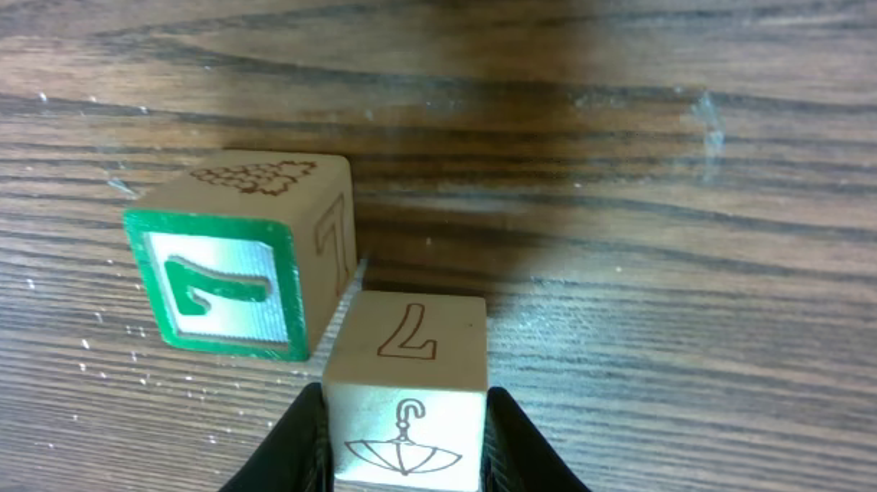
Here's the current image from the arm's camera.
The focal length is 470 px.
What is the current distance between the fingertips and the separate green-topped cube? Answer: 5.1 cm.
